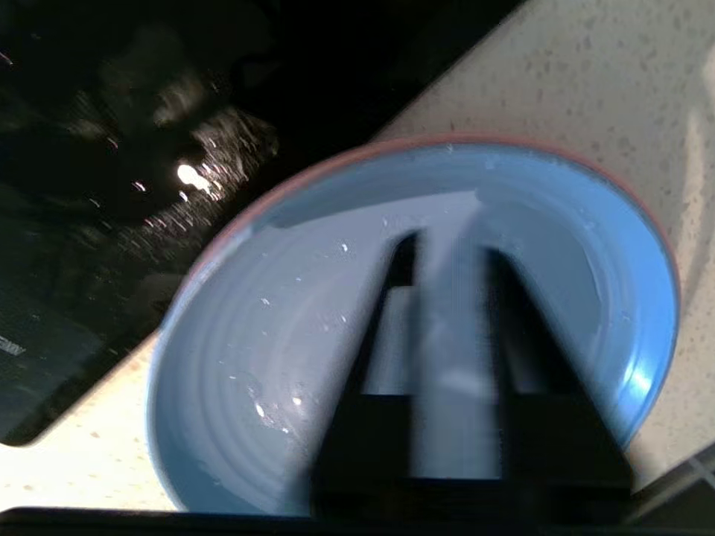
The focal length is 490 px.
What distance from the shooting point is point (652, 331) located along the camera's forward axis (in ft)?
0.606

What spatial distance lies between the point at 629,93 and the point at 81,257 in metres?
0.192

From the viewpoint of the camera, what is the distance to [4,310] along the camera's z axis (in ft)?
0.569

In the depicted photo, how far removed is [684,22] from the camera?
149mm

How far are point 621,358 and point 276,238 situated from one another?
0.147 metres

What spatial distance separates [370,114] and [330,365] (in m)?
0.091

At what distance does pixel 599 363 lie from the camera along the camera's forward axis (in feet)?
0.636

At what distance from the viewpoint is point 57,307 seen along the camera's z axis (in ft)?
0.576

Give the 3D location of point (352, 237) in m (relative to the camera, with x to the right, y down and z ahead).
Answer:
(-0.001, -0.010, 0.160)

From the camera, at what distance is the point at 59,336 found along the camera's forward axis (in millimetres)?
182

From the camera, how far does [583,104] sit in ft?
0.523

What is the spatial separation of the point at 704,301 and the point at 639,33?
14.0 centimetres

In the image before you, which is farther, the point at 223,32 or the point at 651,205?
the point at 651,205

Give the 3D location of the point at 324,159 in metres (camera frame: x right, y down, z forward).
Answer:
(-0.010, -0.035, 0.160)

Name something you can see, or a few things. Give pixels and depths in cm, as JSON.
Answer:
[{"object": "black cooktop", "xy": [75, 187], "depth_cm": 15.5}, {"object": "blue plate", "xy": [284, 351], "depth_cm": 17.9}]

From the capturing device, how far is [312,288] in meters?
0.168

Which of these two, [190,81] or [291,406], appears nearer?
[190,81]
